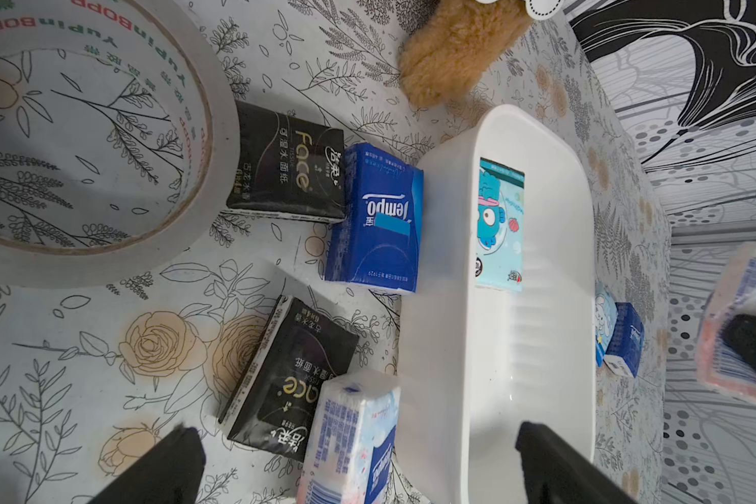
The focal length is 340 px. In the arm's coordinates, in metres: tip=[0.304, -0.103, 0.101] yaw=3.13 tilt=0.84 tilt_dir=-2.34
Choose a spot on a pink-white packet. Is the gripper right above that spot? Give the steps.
Pink-white packet: at (350, 466)
Going straight down, the gripper lands at: (253, 382)
Offset right in the image ≈ 0.034 m
Offset up in the image ≈ -0.033 m
Image right, in the arm's axes = (cos(yaw), sin(yaw)) = (cos(3.13), sin(3.13)) = (-1.000, 0.012)
Image up, in the arm's axes = (-sin(yaw), cos(yaw)) = (-0.012, -1.000)
Move = offset right × image right + offset up × image up = 0.034 × (-1.000, 0.012) + (-0.033) × (-0.012, -1.000) = (-0.034, 0.033) m
Goal = tip + move = (0.304, -0.103) + (-0.034, 0.033) = (0.270, -0.070) m
Distance to move = √((-0.034)² + 0.033²) = 0.047 m
Lined up (within 0.02 m)? 0.047 ≥ 0.02, so no
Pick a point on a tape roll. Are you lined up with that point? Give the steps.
Tape roll: at (33, 118)
Going straight down, the gripper lands at: (253, 382)
Offset right in the image ≈ -0.081 m
Offset up in the image ≈ 0.100 m
Image right, in the arm's axes = (cos(yaw), sin(yaw)) = (cos(3.13), sin(3.13)) = (-1.000, 0.012)
Image up, in the arm's axes = (-sin(yaw), cos(yaw)) = (-0.012, -1.000)
Move = offset right × image right + offset up × image up = -0.081 × (-1.000, 0.012) + 0.100 × (-0.012, -1.000) = (0.080, -0.101) m
Goal = tip + move = (0.304, -0.103) + (0.080, -0.101) = (0.384, -0.204) m
Distance to move = √(0.080² + (-0.101)²) = 0.129 m
Lined up (within 0.02 m)? 0.129 ≥ 0.02, so no
